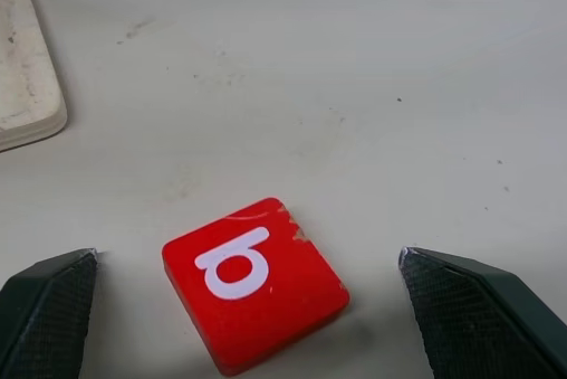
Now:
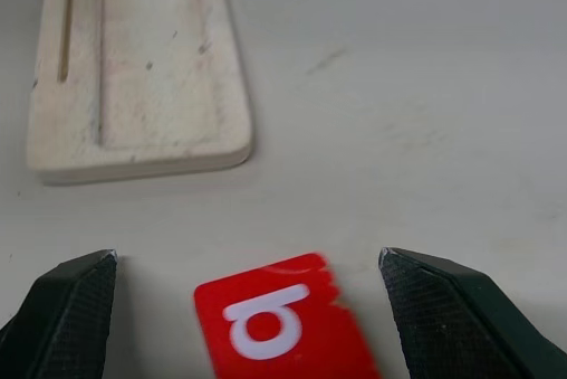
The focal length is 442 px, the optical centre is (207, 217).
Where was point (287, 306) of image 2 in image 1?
moved
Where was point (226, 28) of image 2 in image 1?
[32, 16]
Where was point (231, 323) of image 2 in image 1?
moved
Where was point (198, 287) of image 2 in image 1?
moved
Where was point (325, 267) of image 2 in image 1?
moved
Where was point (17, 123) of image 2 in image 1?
out of view
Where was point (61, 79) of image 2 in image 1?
out of view
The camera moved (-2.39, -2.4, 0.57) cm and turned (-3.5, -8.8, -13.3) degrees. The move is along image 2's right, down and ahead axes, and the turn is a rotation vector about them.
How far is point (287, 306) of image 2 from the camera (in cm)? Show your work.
In image 1: it moved, so can't triangulate
Estimated depth ≈ 9.7 cm
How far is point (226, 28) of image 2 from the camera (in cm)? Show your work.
In image 1: (32, 16)
Lens distortion: small
Corrected for the turn = (32, 16) rotated by (3.5, 8.8, 13.3) degrees = (154, -36)
Disparity in x = 154 - 226 = -72 px
Pixels from centre = 154 - 207 = -53 px
Depth = (focal length · move right - pixels from centre · move ahead) / disparity = (442 · (-2.39) - (-53) · 0.57) / (-72) = (-1056.38 - (-30.21)) / (-72) = -1026.17 / (-72) = 14.3 cm
